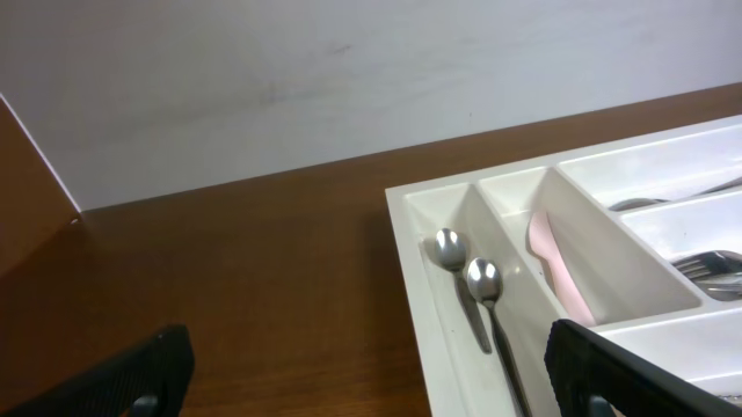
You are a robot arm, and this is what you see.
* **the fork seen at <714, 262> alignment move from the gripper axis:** 26.7 cm to the right; 9.3 cm down
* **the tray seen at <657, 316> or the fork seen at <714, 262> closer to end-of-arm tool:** the tray
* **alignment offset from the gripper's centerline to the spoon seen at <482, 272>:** 9.1 cm to the right; 11.1 cm down
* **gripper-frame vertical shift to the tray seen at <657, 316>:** 8.3 cm down
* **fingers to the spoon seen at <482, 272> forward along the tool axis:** 18.5 cm
